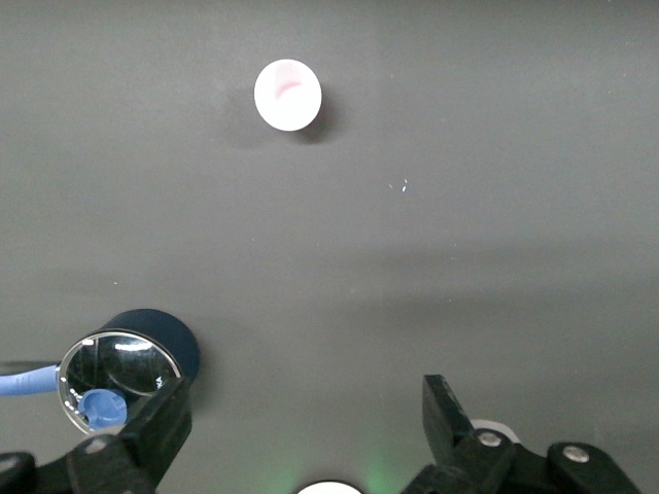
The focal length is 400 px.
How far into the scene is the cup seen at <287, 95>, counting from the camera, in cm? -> 51.6 cm
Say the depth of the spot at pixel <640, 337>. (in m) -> 0.613 m
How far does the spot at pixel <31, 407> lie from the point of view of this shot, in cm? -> 63.8 cm
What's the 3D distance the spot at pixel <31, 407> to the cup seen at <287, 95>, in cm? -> 63.6 cm
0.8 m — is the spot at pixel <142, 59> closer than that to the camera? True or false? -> true
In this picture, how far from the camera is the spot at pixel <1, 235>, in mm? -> 570 mm
